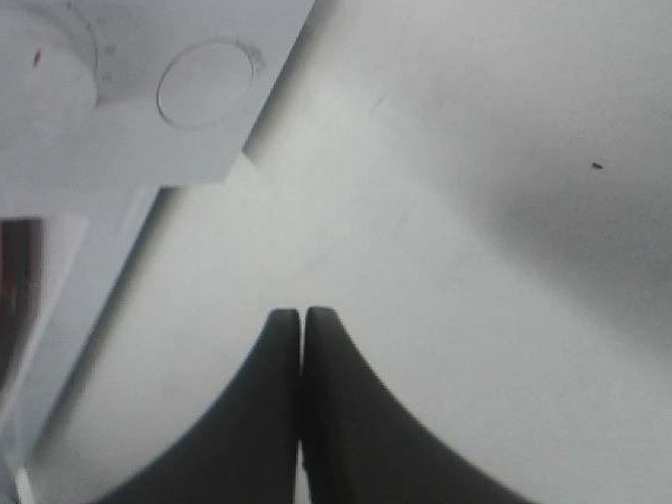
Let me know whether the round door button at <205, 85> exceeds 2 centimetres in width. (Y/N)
Y.
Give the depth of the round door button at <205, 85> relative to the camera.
19.2 centimetres.
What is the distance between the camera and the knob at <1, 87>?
13.6 centimetres.
